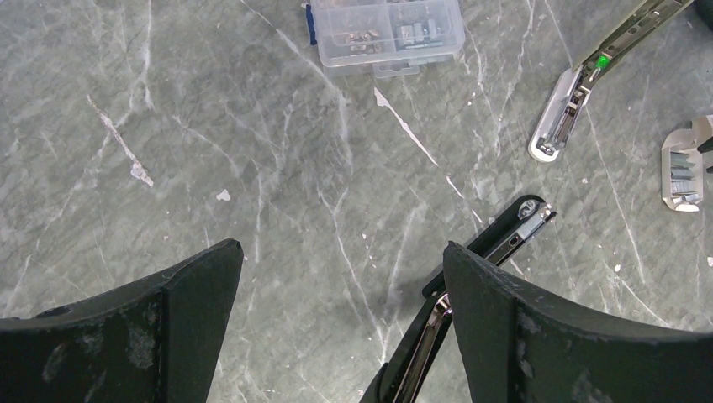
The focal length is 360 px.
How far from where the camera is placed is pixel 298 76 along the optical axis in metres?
0.357

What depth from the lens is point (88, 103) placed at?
1.098ft

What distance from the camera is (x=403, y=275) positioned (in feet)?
1.141

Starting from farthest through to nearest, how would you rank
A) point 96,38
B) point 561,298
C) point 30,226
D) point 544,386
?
point 96,38 → point 30,226 → point 561,298 → point 544,386

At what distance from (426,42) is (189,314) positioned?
313 mm

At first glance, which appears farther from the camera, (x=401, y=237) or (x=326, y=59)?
(x=401, y=237)

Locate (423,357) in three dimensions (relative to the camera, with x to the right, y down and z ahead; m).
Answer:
(0.052, 0.118, 0.278)

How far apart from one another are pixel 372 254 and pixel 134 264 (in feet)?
0.709

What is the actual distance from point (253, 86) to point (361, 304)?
0.233 meters

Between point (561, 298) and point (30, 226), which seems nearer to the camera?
point (561, 298)

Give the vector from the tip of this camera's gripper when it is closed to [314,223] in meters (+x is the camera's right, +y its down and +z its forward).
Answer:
(-0.032, 0.001, 0.195)

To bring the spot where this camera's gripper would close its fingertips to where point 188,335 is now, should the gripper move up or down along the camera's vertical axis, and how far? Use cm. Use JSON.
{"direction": "down", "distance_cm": 2.0}

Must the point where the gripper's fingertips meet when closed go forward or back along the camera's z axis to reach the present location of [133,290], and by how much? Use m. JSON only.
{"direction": "back", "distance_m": 0.059}

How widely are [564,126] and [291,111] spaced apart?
272 mm

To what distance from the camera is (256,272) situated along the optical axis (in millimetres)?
335

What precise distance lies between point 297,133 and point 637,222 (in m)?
0.364

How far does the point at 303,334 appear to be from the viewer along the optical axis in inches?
13.13

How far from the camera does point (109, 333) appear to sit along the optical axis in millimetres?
70

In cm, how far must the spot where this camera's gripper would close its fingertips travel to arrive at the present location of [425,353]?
17.6

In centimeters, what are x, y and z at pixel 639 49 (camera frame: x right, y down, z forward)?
(31.4, -17.1, 39.7)

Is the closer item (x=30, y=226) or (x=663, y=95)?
(x=30, y=226)

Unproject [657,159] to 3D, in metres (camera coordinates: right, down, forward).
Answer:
(0.324, -0.048, 0.386)

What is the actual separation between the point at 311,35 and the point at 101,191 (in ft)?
0.783

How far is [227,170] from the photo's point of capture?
0.341 metres

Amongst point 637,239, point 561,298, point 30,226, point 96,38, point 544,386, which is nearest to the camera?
point 544,386

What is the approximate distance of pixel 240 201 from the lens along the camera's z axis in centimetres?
34.0

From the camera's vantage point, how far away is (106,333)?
0.069 meters
